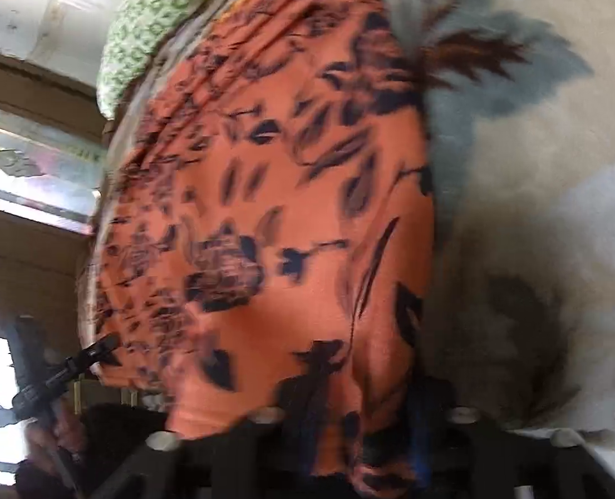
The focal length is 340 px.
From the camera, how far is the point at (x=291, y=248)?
From the lens, the point at (x=291, y=248) is about 16.4 centimetres away.

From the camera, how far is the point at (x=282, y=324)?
From the lens, the point at (x=282, y=324) is about 15.9 centimetres away.

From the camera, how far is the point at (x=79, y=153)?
From the lens, the point at (x=79, y=153) is about 107.4 centimetres away.

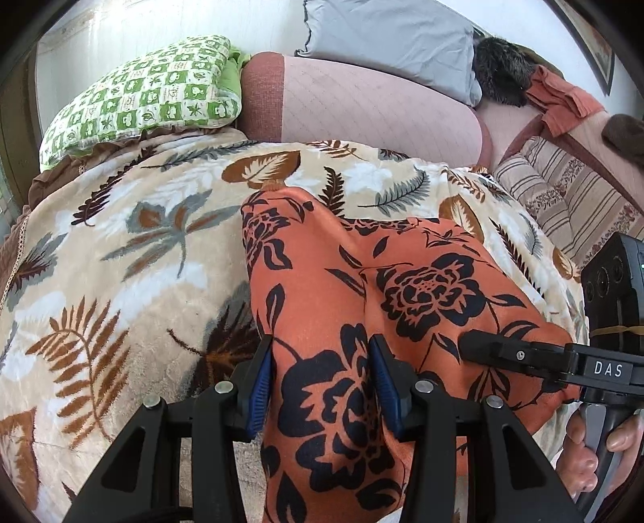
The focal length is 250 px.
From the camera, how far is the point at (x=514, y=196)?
From the lens, the point at (x=514, y=196) is about 57.4 centimetres away.

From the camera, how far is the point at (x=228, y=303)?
From the lens, the point at (x=228, y=303) is about 21.0 centimetres away.

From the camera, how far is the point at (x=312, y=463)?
From the lens, the point at (x=312, y=463) is about 7.1 centimetres away.

